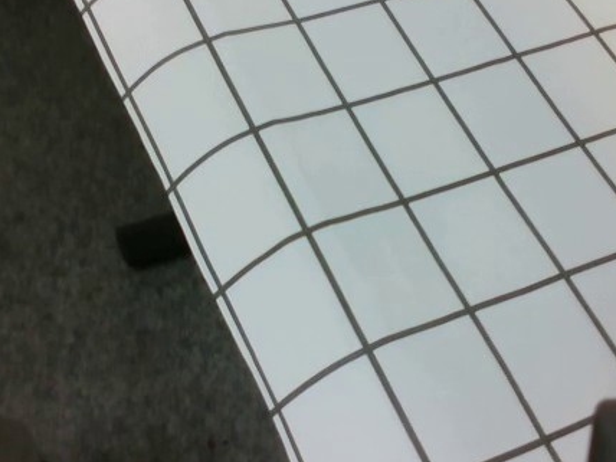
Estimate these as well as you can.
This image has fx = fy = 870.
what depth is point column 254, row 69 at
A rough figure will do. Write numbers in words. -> Thirty-four centimetres.
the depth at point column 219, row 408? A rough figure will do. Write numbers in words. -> Ninety-six centimetres.
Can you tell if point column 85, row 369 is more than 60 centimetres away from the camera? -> Yes.
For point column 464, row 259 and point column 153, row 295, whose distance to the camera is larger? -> Point column 153, row 295.
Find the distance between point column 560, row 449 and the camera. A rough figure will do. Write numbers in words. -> Twenty-eight centimetres.
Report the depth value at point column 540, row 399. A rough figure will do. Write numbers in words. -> Twenty-nine centimetres.
